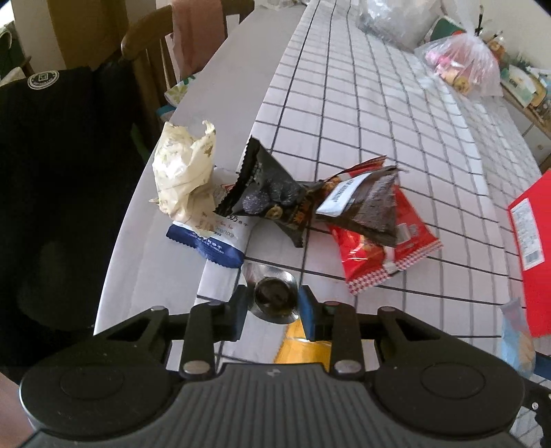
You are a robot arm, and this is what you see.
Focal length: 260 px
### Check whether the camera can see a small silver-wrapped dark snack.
Yes

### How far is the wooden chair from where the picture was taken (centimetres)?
Roughly 43.0 cm

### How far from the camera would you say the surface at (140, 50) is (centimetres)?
Roughly 39.2 cm

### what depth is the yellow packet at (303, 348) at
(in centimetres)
Roughly 15.2 cm

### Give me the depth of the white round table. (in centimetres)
No white round table in view, so I can't say.

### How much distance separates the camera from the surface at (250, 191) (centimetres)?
Roughly 16.1 cm

